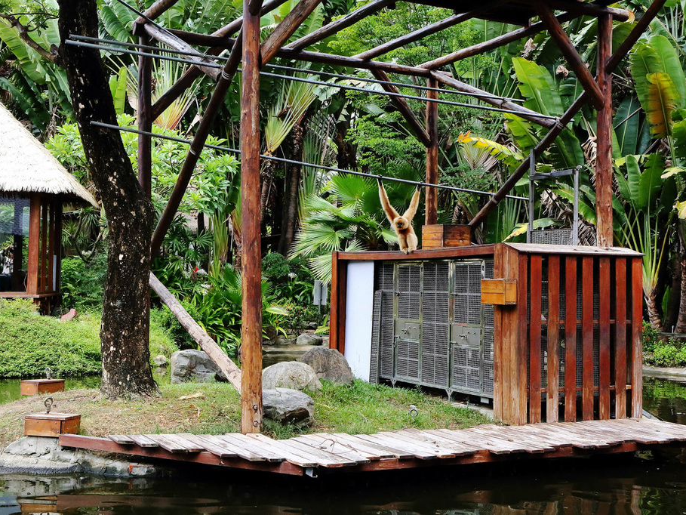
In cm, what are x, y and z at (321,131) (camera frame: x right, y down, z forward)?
(-71, -412, 2489)

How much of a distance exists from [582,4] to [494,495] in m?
6.06

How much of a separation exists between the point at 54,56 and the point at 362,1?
10.5 meters

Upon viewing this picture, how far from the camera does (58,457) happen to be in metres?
7.48

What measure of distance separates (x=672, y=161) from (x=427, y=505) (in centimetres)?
1236

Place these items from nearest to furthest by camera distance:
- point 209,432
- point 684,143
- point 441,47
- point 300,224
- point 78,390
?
point 209,432
point 78,390
point 684,143
point 441,47
point 300,224

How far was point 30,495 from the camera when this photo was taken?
21.8ft

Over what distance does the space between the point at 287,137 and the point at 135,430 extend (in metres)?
17.7

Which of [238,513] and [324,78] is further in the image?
[324,78]

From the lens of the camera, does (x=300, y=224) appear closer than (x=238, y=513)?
No

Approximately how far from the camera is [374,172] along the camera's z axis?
2043 centimetres

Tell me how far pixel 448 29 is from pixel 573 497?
13.7 meters

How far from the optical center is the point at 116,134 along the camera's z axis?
9.18 meters

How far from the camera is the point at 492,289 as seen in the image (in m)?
8.47

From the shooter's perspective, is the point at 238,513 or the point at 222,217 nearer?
the point at 238,513

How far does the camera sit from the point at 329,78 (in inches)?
914

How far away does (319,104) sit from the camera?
24145 millimetres

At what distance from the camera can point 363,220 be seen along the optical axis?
1812 centimetres

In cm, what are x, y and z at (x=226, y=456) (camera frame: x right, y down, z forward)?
(-102, 174, 669)

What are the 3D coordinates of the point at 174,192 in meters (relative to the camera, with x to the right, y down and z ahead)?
(-2.14, -0.82, 9.75)

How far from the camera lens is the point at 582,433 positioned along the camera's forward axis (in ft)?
26.1

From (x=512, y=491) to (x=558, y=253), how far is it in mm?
2884

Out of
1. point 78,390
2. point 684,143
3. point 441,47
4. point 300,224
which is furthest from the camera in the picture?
point 300,224
